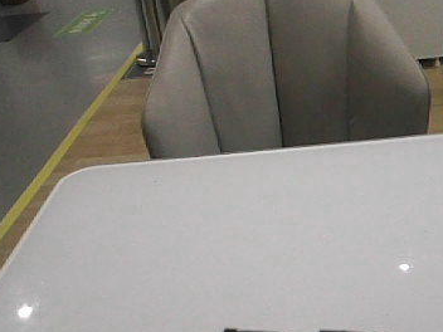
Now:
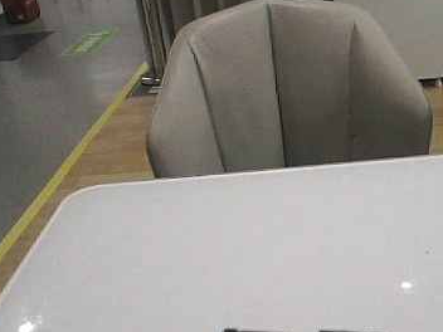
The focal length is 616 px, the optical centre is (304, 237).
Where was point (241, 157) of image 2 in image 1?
[237, 138]
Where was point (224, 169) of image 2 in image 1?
[221, 149]
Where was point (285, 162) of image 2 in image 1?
[282, 143]
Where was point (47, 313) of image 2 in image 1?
[44, 296]
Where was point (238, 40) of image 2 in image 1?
[234, 19]
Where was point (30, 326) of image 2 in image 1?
[27, 309]
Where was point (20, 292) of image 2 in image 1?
[17, 274]
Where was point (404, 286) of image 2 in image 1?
[402, 267]
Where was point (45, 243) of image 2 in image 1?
[41, 225]
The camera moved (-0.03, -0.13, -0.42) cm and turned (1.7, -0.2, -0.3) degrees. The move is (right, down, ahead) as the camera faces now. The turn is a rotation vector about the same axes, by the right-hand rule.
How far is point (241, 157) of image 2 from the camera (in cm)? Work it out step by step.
In image 1: (237, 138)
Lens distortion: small
With the camera's turn undone = (237, 138) rotated by (-1.7, 0.2, 0.3) degrees = (240, 156)
Parallax in x = 240 - 241 = -1 px, too small to triangulate
Depth by eye ≈ 113.4 cm
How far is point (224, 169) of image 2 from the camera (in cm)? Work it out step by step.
In image 1: (221, 149)
Lens distortion: small
With the camera's turn undone = (221, 149) rotated by (-1.7, 0.2, 0.3) degrees = (224, 167)
Parallax in y = 167 - 169 = -2 px, too small to triangulate
Depth by eye ≈ 112.7 cm
